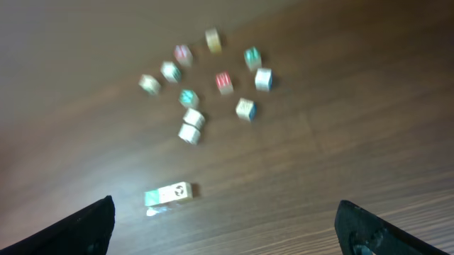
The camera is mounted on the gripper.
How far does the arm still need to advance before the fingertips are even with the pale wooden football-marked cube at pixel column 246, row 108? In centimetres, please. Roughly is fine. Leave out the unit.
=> 38
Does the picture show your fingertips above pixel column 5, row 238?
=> yes
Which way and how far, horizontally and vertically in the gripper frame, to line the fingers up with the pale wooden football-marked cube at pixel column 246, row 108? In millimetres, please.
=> 43 right; 94 down
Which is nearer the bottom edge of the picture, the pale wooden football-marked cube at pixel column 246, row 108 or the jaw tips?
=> the jaw tips
